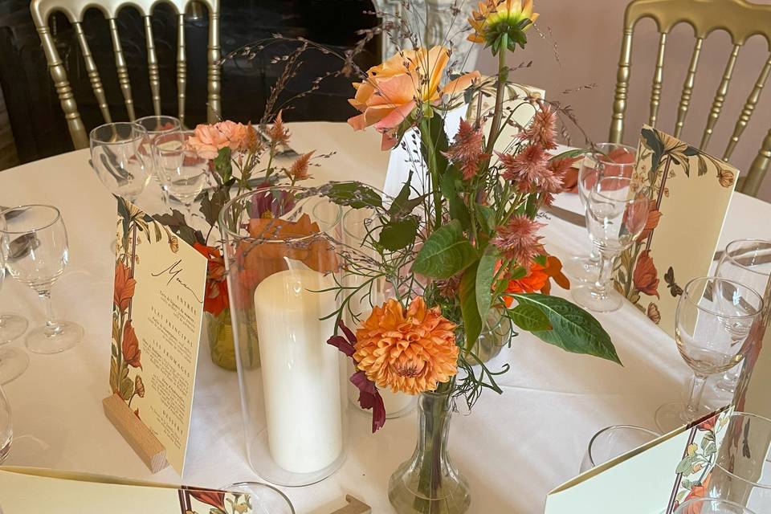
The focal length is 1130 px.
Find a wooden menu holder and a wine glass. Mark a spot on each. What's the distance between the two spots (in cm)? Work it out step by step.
Wooden menu holder: at (135, 433), depth ≈ 94.6 cm
Wine glass: at (709, 338), depth ≈ 94.1 cm
Difference across the image ≈ 48.8 cm
Depth difference = 94.6 - 94.1 = 0.5 cm
Straight-line distance = √(difference across the image² + depth difference²) = √(48.8² + 0.5²) = 48.8 cm
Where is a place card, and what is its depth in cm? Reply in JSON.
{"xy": [153, 338], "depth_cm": 92.8}
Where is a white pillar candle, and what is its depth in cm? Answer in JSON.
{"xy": [299, 370], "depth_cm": 86.9}
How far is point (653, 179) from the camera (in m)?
1.115
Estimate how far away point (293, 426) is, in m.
0.892
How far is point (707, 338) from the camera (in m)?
0.941
